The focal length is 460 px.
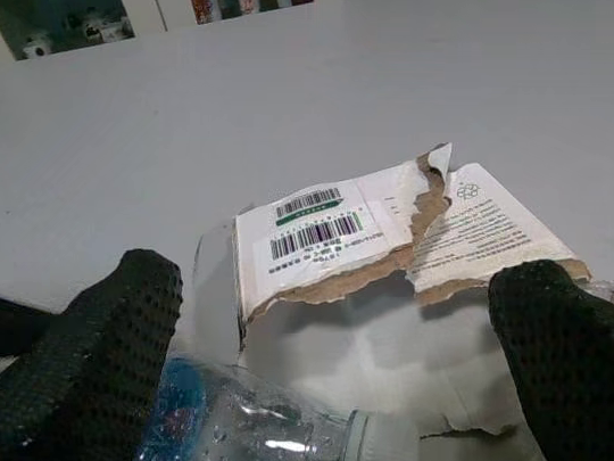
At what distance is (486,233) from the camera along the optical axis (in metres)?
0.17

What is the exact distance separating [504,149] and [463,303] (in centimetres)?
11.1

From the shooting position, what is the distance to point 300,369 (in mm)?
154

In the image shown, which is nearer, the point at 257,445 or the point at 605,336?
the point at 605,336

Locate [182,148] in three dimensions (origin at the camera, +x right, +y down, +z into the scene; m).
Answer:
(-0.080, -0.053, 0.297)

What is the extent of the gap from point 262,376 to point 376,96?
22.1 centimetres

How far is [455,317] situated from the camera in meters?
0.16

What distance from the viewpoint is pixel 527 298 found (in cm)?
8.8

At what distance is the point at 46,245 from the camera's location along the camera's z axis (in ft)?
0.78

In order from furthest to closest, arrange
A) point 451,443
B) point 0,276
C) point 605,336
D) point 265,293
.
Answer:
point 0,276 > point 265,293 > point 451,443 > point 605,336

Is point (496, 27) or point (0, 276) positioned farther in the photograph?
point (496, 27)

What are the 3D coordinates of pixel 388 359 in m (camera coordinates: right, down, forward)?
(0.027, 0.042, 0.151)

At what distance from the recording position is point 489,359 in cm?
14.1

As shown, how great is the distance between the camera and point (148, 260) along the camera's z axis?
9.0 centimetres

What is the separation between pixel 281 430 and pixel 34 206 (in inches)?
8.68

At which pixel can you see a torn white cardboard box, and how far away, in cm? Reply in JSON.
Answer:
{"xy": [328, 238], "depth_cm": 16.8}

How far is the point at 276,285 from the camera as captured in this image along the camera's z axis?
0.519ft

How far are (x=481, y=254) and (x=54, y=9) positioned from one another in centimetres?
101.4
